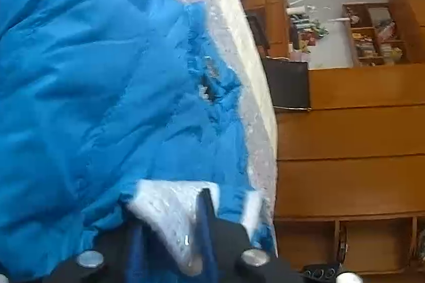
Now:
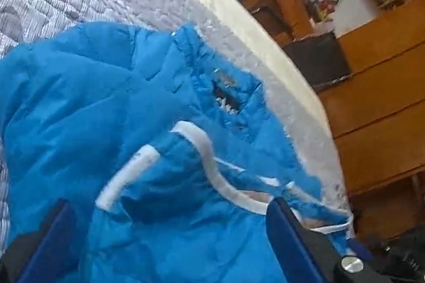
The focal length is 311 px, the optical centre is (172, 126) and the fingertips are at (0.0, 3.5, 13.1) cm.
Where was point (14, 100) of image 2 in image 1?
[28, 6]
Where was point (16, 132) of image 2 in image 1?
[19, 41]
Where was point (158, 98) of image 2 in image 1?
[168, 62]
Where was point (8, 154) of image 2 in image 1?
out of view
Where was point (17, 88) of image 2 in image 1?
out of view
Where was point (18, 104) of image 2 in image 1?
[31, 12]
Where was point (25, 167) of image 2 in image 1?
[17, 85]
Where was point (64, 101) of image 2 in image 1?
[86, 27]
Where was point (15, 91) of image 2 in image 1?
out of view
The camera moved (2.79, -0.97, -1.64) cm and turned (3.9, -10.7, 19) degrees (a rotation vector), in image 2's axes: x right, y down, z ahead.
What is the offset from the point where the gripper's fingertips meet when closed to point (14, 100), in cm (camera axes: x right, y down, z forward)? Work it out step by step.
In image 1: (28, 6)
Lens distortion: too large to triangulate
Depth ~ 14.6 cm
Right of the camera ~ -8.2 cm
Down from the camera ~ -1.3 cm
Offset = (right, down, depth) - fingertips = (-8.2, -1.3, 14.6) - (0.0, 3.5, 13.1) = (-8.2, -4.8, 1.5) cm
Would closing now pinch that exact spot? no
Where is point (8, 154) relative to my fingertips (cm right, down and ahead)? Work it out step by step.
In image 1: out of view, so can't triangulate
Depth ~ 14.2 cm
Right of the camera ~ -8.3 cm
Down from the camera ~ 1.4 cm
Offset = (right, down, depth) - fingertips = (-8.3, 1.4, 14.2) - (0.0, 3.5, 13.1) = (-8.3, -2.1, 1.1) cm
Would closing now pinch that exact spot? no
